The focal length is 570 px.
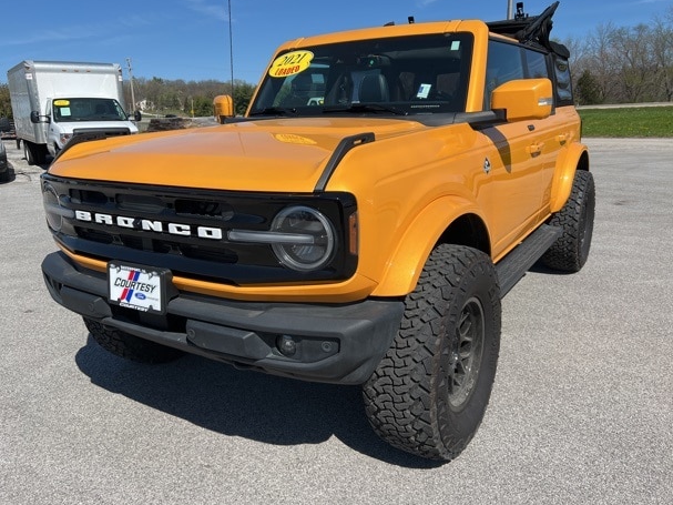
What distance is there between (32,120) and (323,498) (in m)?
14.7

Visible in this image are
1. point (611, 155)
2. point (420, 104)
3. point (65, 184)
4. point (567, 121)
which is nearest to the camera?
point (65, 184)

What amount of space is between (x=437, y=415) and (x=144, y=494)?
1190mm

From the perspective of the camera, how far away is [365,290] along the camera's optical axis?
1972 mm

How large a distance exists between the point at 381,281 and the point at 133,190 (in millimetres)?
1015

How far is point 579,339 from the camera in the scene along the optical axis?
3.58m

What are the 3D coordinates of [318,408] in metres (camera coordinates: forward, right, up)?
(2.86, -0.09, -0.79)

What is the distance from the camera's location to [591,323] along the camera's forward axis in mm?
3833

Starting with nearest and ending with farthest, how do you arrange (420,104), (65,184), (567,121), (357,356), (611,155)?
(357,356) < (65,184) < (420,104) < (567,121) < (611,155)

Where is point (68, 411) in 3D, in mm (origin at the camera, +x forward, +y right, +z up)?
(2878, -1356, -801)

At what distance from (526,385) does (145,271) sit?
2.02 m

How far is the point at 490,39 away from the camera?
11.1 ft

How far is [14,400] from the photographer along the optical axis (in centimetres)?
299

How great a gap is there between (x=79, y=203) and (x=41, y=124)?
14.6 meters

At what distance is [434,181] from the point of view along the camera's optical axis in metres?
2.30

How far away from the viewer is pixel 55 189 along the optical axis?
2613 millimetres

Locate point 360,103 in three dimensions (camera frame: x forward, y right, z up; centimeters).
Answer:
(331, 14, 87)

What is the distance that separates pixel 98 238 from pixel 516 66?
9.37 ft

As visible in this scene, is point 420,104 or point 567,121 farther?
point 567,121

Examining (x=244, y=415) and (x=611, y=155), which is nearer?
(x=244, y=415)

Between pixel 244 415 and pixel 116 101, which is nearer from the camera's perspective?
pixel 244 415

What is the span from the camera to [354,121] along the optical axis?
2893mm

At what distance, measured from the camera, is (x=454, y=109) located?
3015mm
